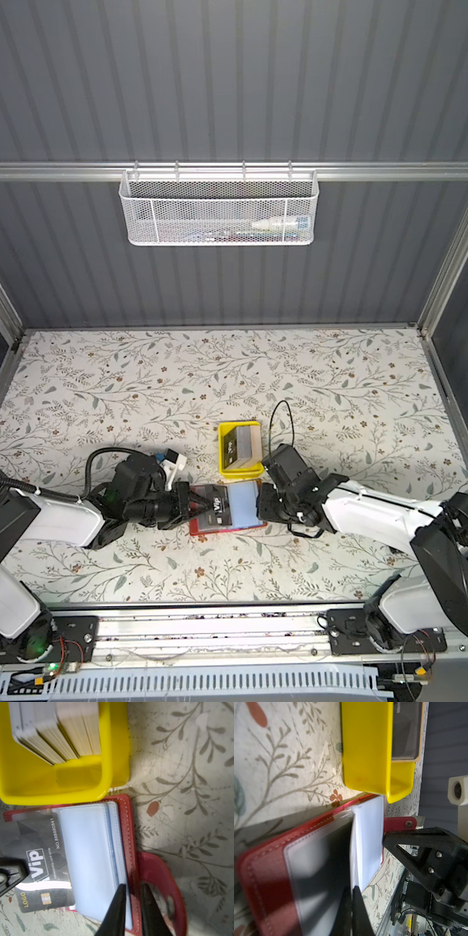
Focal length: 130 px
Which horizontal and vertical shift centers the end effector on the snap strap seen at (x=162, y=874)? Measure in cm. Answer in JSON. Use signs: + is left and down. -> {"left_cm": -2.0, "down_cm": -1.4}
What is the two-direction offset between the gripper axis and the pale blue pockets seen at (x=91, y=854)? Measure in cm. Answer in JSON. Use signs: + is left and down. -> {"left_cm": 3.3, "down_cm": -1.6}
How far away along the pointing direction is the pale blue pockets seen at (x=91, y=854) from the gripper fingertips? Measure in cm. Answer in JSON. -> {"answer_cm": 1.9}
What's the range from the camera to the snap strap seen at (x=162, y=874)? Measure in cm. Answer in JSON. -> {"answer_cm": 9.0}
